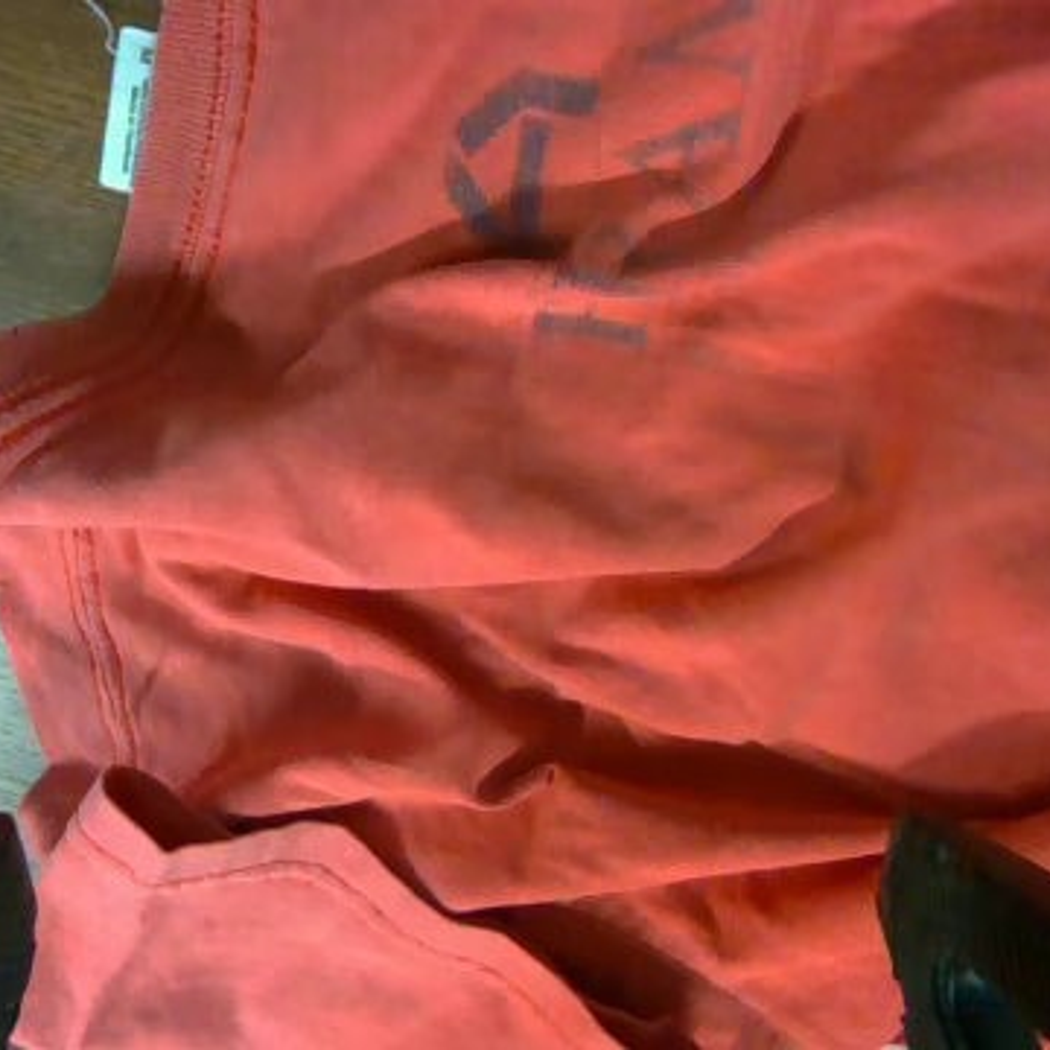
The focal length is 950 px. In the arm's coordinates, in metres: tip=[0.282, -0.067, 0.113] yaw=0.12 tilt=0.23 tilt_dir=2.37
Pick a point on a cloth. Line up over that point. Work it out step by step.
Cloth: pixel (689, 450)
Going straight down, the gripper lands at: (536, 551)
Error right in the image: about 0.031 m
Error up in the image: about 0.020 m
Image right, in the arm's axes = (cos(yaw), sin(yaw)) = (cos(0.12), sin(0.12)) = (0.993, 0.120)
Image up, in the arm's axes = (-sin(yaw), cos(yaw)) = (-0.120, 0.993)
Move = error right * image right + error up * image up = 0.031 * (0.993, 0.120) + 0.020 * (-0.120, 0.993) = (0.028, 0.024) m
Target = tip + move = (0.282, -0.067) + (0.028, 0.024) = (0.310, -0.043) m
Distance to move = sqrt(0.028^2 + 0.024^2) = 0.037 m
Lined up before the move (within 0.02 m)? 0.037 >= 0.02, so no
